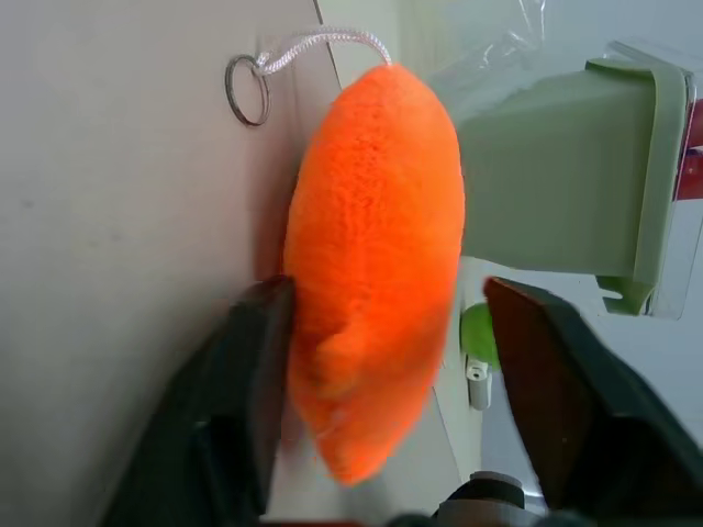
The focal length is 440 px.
Measured from the camera, the toy near x=372, y=253 is 9 cm away.
From the lens, the point at x=626, y=238 is about 28 cm away.
distance from the point at x=369, y=236 to the point at x=312, y=294 is roughly 2 cm
Judging by eye, the point at x=369, y=236 is 9 cm from the camera.
